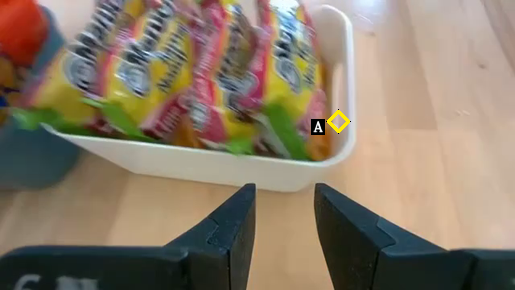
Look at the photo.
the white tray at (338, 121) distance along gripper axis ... 8.4cm
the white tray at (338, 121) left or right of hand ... right
